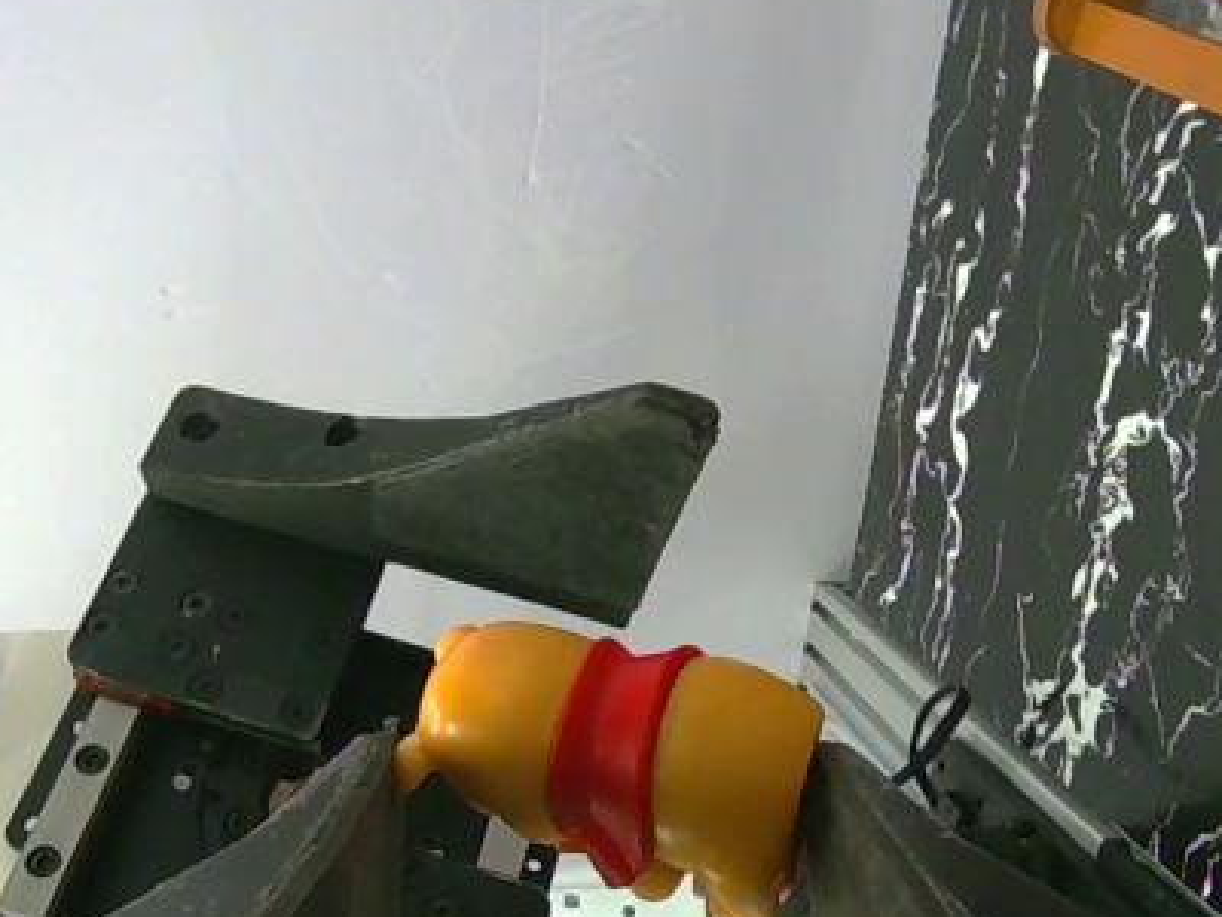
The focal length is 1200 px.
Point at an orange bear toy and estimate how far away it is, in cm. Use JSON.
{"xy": [612, 747], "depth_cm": 12.9}
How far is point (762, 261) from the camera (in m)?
0.709
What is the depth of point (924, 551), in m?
0.644
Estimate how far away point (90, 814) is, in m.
0.216
